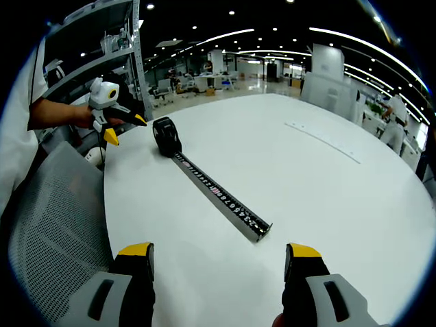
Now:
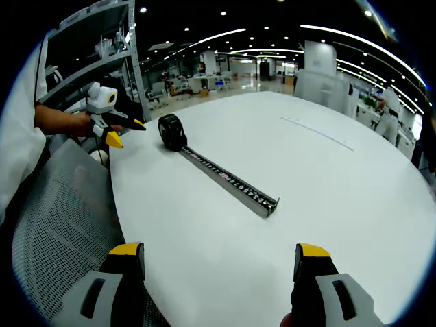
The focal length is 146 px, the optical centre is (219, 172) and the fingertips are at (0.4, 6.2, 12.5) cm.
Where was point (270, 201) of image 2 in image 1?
[262, 224]
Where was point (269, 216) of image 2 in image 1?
[260, 241]
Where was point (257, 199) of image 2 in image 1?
[248, 221]
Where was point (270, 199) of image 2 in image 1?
[262, 222]
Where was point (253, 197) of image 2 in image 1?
[244, 218]
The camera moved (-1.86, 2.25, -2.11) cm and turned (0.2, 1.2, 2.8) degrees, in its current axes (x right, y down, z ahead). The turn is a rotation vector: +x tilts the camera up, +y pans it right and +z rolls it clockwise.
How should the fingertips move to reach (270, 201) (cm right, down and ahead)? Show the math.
Match in image 1: (262, 224)
Lens distortion: too large to triangulate
Depth by eye ~ 19.1 cm
Right of the camera ~ 7.0 cm
Down from the camera ~ 3.9 cm
From the fingertips = (right, down, depth) - fingertips = (7.0, 3.9, 19.1) - (0.4, 6.2, 12.5) = (6.6, -2.3, 6.6) cm
If I closed now, would that point be between the fingertips? no
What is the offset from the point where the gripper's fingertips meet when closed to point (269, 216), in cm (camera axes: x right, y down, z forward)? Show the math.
Match in image 1: (260, 241)
Lens distortion: too large to triangulate
Depth by eye ~ 18.0 cm
Right of the camera ~ 6.6 cm
Down from the camera ~ 5.9 cm
From the fingertips = (right, down, depth) - fingertips = (6.6, 5.9, 18.0) - (0.4, 6.2, 12.5) = (6.2, -0.3, 5.5) cm
If I closed now, would that point be between the fingertips? no
